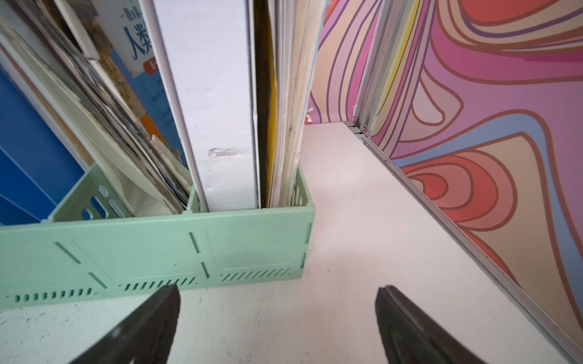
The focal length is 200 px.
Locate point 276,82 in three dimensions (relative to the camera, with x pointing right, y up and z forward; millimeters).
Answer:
(-3, 48, 105)

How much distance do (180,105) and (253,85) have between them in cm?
4.2

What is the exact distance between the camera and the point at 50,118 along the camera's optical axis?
0.464 ft

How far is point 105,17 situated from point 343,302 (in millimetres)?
265

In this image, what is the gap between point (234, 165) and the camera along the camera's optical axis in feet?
0.467

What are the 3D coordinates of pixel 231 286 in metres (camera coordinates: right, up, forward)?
(-0.046, -0.089, 0.186)

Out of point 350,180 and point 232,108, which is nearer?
point 232,108

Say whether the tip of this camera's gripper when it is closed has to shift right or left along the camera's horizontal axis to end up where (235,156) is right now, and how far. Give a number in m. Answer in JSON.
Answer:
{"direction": "left", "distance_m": 0.032}

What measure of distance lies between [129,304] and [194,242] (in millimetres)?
92

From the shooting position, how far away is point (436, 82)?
316 mm

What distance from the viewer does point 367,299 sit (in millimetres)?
182

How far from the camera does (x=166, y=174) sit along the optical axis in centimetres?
15.3

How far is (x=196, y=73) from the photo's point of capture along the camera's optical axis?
0.344 feet

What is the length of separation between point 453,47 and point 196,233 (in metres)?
0.396

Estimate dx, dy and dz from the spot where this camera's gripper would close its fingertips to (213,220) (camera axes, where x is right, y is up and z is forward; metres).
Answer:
(-0.045, 0.027, 0.037)

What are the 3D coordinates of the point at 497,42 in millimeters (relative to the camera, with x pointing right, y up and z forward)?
(254, 153, 239)

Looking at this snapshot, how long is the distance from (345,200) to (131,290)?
0.792 feet

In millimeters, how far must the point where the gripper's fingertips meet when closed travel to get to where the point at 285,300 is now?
96

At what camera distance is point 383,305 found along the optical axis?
0.088m

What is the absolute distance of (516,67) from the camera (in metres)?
0.224

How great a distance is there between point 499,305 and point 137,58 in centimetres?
36.1

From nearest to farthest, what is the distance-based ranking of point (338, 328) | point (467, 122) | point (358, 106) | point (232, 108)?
point (232, 108), point (338, 328), point (467, 122), point (358, 106)

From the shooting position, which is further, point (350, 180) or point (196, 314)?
point (350, 180)

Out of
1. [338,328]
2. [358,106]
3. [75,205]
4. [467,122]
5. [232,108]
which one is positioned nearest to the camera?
[232,108]

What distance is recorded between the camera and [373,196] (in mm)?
278

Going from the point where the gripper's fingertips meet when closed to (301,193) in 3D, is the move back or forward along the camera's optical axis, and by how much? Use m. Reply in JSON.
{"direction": "forward", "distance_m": 0.064}

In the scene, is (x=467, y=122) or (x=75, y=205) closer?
(x=75, y=205)
